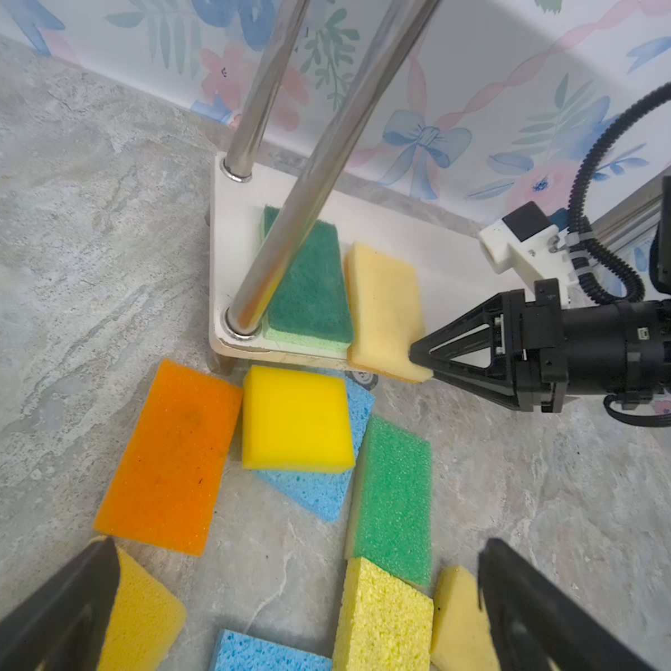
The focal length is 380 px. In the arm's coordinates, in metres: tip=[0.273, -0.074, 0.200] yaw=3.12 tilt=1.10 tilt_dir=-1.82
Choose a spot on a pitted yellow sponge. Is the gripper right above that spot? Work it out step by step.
Pitted yellow sponge: at (386, 613)
Going straight down, the gripper lands at: (177, 592)
Gap right in the image ≈ 0.147 m
Gap up in the image ≈ -0.011 m
Image right, in the arm's axes = (cos(yaw), sin(yaw)) = (cos(3.12), sin(3.12)) = (-1.000, 0.022)
Image up, in the arm's axes = (-sin(yaw), cos(yaw)) = (-0.022, -1.000)
Move = gap right × image right + gap up × image up = 0.147 × (-1.000, 0.022) + (-0.011) × (-0.022, -1.000) = (-0.147, 0.014) m
Goal = tip + move = (0.273, -0.074) + (-0.147, 0.014) = (0.126, -0.060) m
Distance to move = √((-0.147)² + 0.014²) = 0.148 m
Lined up (within 0.02 m)? 0.148 ≥ 0.02, so no
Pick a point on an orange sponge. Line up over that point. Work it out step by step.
Orange sponge: at (158, 504)
Going straight down, the gripper lands at: (177, 592)
Gap right in the image ≈ -0.019 m
Gap up in the image ≈ 0.045 m
Image right, in the arm's axes = (cos(yaw), sin(yaw)) = (cos(3.12), sin(3.12)) = (-1.000, 0.022)
Image up, in the arm's axes = (-sin(yaw), cos(yaw)) = (-0.022, -1.000)
Move = gap right × image right + gap up × image up = -0.019 × (-1.000, 0.022) + 0.045 × (-0.022, -1.000) = (0.018, -0.045) m
Goal = tip + move = (0.273, -0.074) + (0.018, -0.045) = (0.291, -0.119) m
Distance to move = √(0.018² + (-0.045)²) = 0.048 m
Lined up to begin with (within 0.02 m)? 0.048 ≥ 0.02, so no
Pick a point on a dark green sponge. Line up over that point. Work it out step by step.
Dark green sponge: at (307, 317)
Going straight down, the gripper lands at: (177, 592)
Gap right in the image ≈ 0.058 m
Gap up in the image ≈ 0.161 m
Image right, in the arm's axes = (cos(yaw), sin(yaw)) = (cos(3.12), sin(3.12)) = (-1.000, 0.022)
Image up, in the arm's axes = (-sin(yaw), cos(yaw)) = (-0.022, -1.000)
Move = gap right × image right + gap up × image up = 0.058 × (-1.000, 0.022) + 0.161 × (-0.022, -1.000) = (-0.062, -0.160) m
Goal = tip + move = (0.273, -0.074) + (-0.062, -0.160) = (0.211, -0.234) m
Distance to move = √((-0.062)² + (-0.160)²) = 0.172 m
Lined up to begin with (within 0.02 m)? 0.172 ≥ 0.02, so no
